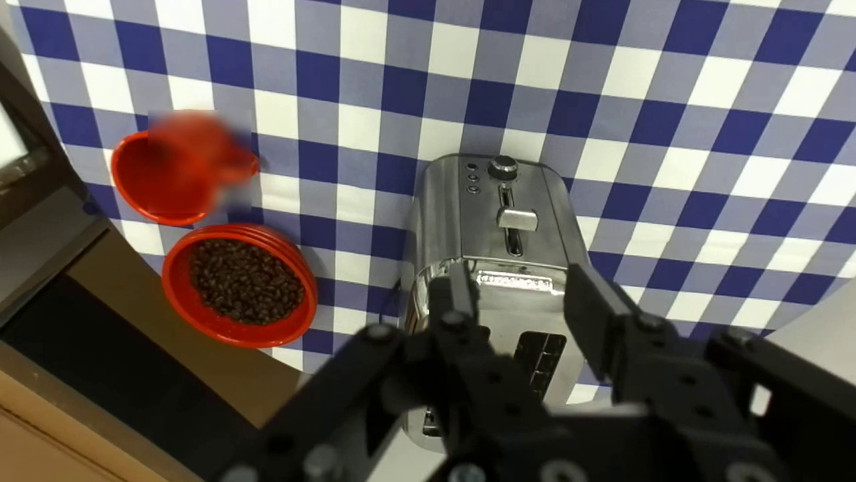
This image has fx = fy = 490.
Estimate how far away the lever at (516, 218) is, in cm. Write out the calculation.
Physical size ~ 2.9 cm
Endpoints: (498, 217), (537, 221)
Size in pixels = sqrt((537 - 498)**2 + (221 - 217)**2) = 39 px
Distance from the camera = focal length * physical size / size in pixels = 490 * 2.9 / 39 = 36.4 cm
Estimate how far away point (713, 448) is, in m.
0.077
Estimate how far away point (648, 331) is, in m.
0.124
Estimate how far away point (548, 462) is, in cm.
7.4
